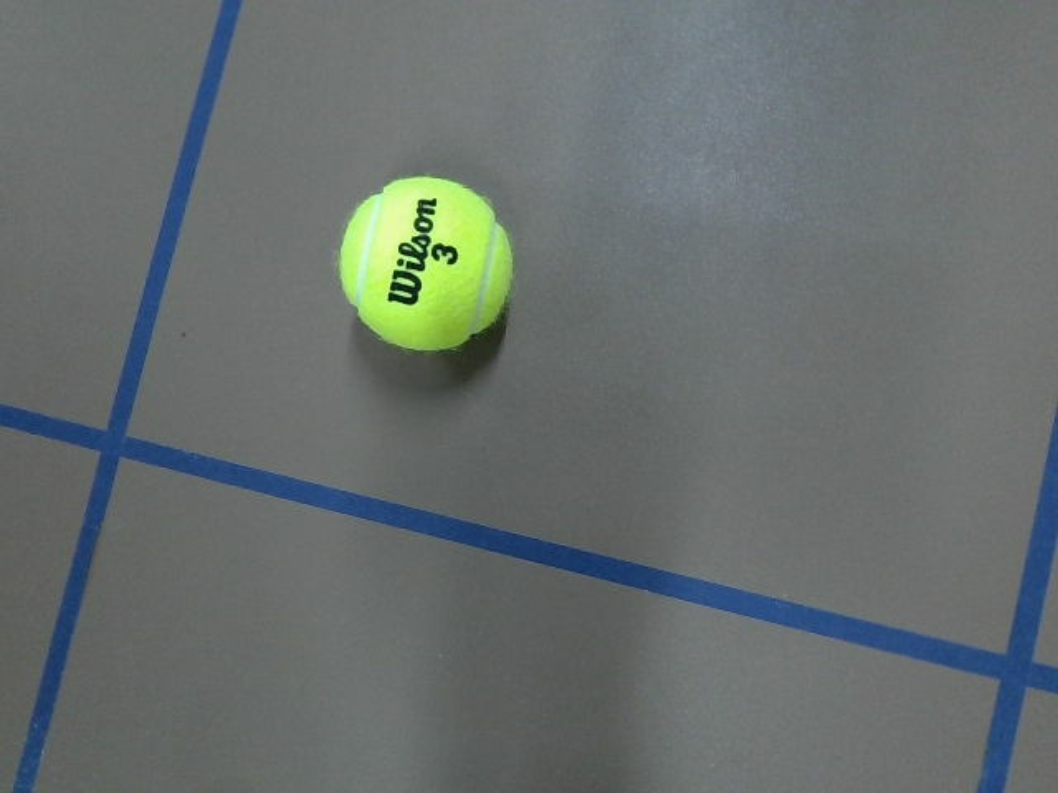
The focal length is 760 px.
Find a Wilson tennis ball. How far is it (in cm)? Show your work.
Position in the image: (425, 263)
Edge pixels: (379, 194), (473, 335)
Span in pixels = sqrt((473 - 379)**2 + (335 - 194)**2) = 169 px
True span ~ 6.5 cm
Distance from the camera = focal length * true span / span in pixels = 760 * 6.5 / 169 = 29.2 cm
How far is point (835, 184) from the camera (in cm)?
32.8
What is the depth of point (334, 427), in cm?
34.7
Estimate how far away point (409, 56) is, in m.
0.35
